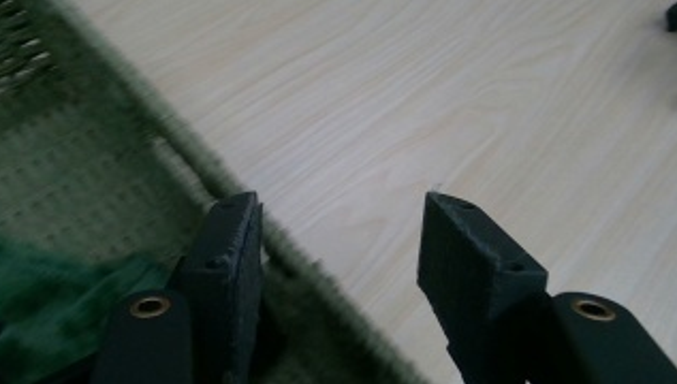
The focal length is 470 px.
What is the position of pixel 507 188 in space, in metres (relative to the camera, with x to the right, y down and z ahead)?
(0.108, -0.002, 0.310)

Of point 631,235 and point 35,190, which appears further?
point 631,235

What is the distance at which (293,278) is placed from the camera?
0.145 metres

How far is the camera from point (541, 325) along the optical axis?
0.073m

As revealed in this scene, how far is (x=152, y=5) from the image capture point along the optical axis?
1.160 feet

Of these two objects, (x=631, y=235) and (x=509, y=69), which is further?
(x=509, y=69)

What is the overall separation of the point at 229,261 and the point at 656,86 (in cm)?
41.8

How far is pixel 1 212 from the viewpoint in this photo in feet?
0.811

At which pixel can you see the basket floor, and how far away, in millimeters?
(48, 205), 253 millimeters

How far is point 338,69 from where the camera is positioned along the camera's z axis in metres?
0.344

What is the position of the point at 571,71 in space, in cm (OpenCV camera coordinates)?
(18.0, -9.4, 37.8)

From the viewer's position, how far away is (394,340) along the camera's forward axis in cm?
24.8

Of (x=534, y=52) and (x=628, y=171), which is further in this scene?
(x=534, y=52)

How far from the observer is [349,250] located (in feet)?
0.888

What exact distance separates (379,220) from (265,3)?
208mm

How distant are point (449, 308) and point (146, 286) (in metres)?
0.169

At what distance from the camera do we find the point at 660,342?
0.271 metres

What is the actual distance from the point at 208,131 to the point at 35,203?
11.1cm
